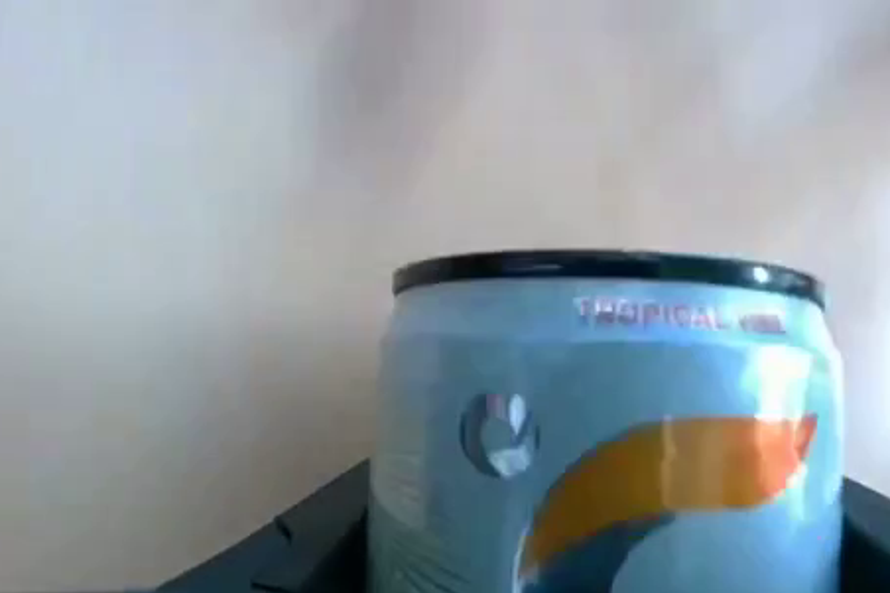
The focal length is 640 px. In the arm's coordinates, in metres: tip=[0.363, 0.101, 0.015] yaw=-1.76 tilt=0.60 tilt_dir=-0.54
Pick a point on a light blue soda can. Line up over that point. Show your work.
Light blue soda can: at (605, 491)
Going straight down, the gripper lands at: (575, 463)
Gap right in the image: about -0.013 m, after correcting for the viewing angle (in raw pixels, the point is right of the landing spot)
Gap up in the image: about -0.005 m
Image right, in the arm's axes = (cos(yaw), sin(yaw)) = (cos(-1.76), sin(-1.76)) = (-0.188, -0.982)
Image up, in the arm's axes = (-sin(yaw), cos(yaw)) = (0.982, -0.188)
Move = gap right * image right + gap up * image up = -0.013 * (-0.188, -0.982) + (-0.005) * (0.982, -0.188) = (-0.002, 0.014) m
Target = tip + move = (0.363, 0.101) + (-0.002, 0.014) = (0.361, 0.115) m
Distance to move = sqrt((-0.002)^2 + 0.014^2) = 0.014 m
Already lined up (within 0.02 m)? 0.014 < 0.02, so yes
